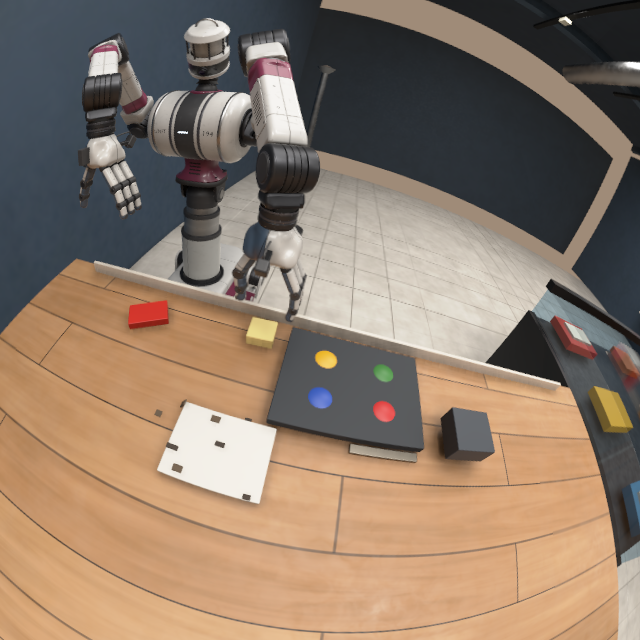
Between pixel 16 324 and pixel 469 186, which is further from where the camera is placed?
pixel 469 186

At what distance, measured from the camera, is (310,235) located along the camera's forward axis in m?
2.850

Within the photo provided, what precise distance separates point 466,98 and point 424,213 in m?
4.449

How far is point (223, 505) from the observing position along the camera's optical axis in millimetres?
336

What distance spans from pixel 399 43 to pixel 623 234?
299.65 inches

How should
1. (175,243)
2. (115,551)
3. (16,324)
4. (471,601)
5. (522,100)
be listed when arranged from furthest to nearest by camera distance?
(522,100), (175,243), (16,324), (471,601), (115,551)

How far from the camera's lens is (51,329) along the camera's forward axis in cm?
44.0

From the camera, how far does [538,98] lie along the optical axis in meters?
4.554

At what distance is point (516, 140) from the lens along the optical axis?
5.610 metres

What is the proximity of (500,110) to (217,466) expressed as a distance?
9146 mm

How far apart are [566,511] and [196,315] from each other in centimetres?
99.3

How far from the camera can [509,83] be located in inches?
179.93

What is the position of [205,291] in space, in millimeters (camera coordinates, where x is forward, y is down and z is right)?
(605, -64, -257)

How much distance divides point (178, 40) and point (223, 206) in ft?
6.369

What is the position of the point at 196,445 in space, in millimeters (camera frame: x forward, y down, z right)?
(381, 192, -189)

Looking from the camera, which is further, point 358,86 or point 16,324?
point 358,86

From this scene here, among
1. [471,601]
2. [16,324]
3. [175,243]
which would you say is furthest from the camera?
[175,243]

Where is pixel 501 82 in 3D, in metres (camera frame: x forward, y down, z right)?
(4.629, -6.336, 4.842)

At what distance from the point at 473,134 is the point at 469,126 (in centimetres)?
25.4

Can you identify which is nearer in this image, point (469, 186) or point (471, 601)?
point (471, 601)

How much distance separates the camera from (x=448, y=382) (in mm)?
616

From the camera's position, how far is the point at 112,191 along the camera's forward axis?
1.276 ft

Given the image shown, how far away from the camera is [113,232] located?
5.053ft
